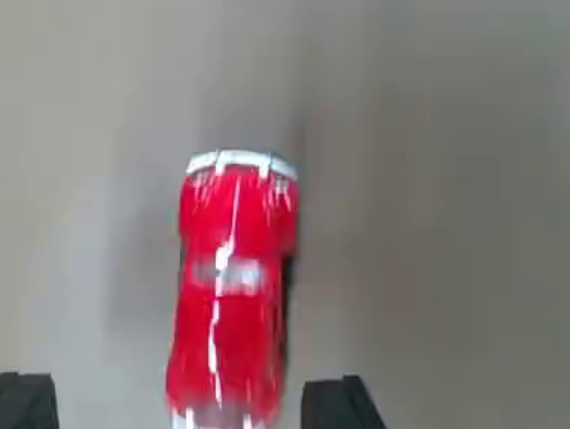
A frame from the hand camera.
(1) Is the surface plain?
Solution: Yes, the surface has no visible pattern, only soft shading.
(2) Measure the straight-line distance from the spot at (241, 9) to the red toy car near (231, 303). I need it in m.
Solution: 0.119 m
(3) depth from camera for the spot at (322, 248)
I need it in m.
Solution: 0.243 m
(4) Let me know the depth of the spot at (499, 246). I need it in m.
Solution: 0.243 m
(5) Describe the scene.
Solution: A shiny red toy car with a whitish bumper is seen from above on a plain greyish surface. Its lower end sits between two dark gripper fingers at the bottom of the view. The image is somewhat blurry, with soft shadows across the surface.
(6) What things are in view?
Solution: A red toy car, two dark gripper fingers and a plain greyish surface.
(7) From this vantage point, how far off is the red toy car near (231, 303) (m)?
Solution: 0.214 m
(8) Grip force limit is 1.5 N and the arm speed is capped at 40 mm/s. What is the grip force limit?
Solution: The grip force limit is 1.5 N.
